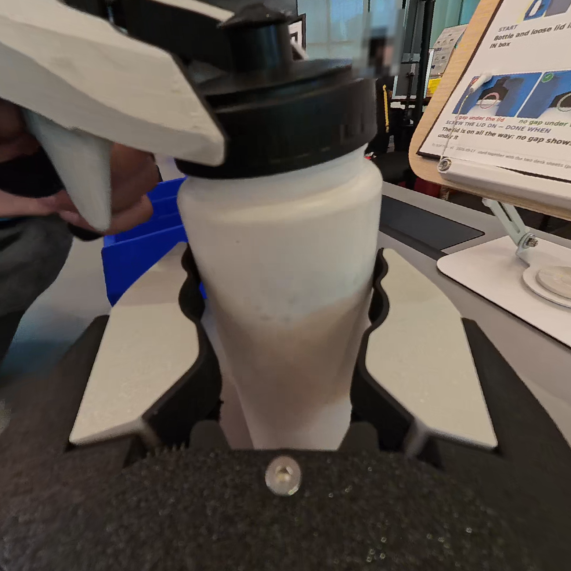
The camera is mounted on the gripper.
Seen from the camera, the white stand at (564, 299) lies at a depth of twenty-nine centimetres.
From the lens, point (441, 382) is about seven centimetres away.
The depth of the bottle at (278, 223) is eight centimetres.
Measured from the camera, the closer of the lid at (297, 109) and the blue bin at (141, 242) is the lid.
The range from the camera to point (345, 485) is five centimetres.
